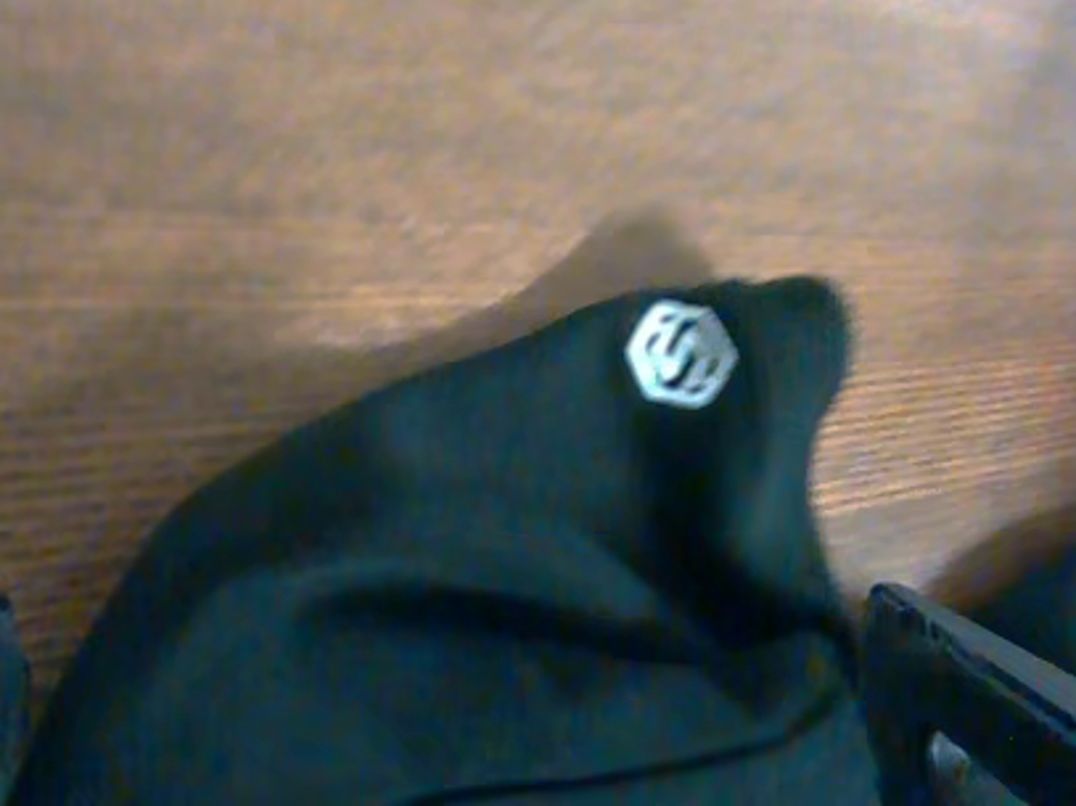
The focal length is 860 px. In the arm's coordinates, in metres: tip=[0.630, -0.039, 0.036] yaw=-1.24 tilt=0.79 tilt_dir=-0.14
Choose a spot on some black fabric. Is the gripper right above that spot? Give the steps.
Black fabric: pixel (487, 603)
Spot straight below the gripper: (341, 610)
Error right in the image ≈ 0.024 m
Error up in the image ≈ 0.001 m
Image right, in the arm's axes = (cos(yaw), sin(yaw)) = (cos(-1.24), sin(-1.24)) = (0.325, -0.946)
Image up, in the arm's axes = (-sin(yaw), cos(yaw)) = (0.946, 0.325)
Move = error right · image right + error up · image up = 0.024 · (0.325, -0.946) + 0.001 · (0.946, 0.325) = (0.009, -0.022) m
Target = tip + move = (0.630, -0.039) + (0.009, -0.022) = (0.639, -0.061) m
Length of the move = √(0.009² + (-0.022)²) = 0.024 m
Lined up (within 0.02 m)? 0.024 ≥ 0.02, so no
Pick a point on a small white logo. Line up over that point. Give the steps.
Small white logo: pixel (683, 355)
Spot straight below the gripper: (341, 610)
Error right in the image ≈ 0.059 m
Error up in the image ≈ 0.043 m
Image right, in the arm's axes = (cos(yaw), sin(yaw)) = (cos(-1.24), sin(-1.24)) = (0.325, -0.946)
Image up, in the arm's axes = (-sin(yaw), cos(yaw)) = (0.946, 0.325)
Move = error right · image right + error up · image up = 0.059 · (0.325, -0.946) + 0.043 · (0.946, 0.325) = (0.060, -0.042) m
Target = tip + move = (0.630, -0.039) + (0.060, -0.042) = (0.690, -0.081) m
Length of the move = √(0.060² + (-0.042)²) = 0.073 m
Lined up before the move (within 0.02 m)? 0.073 ≥ 0.02, so no
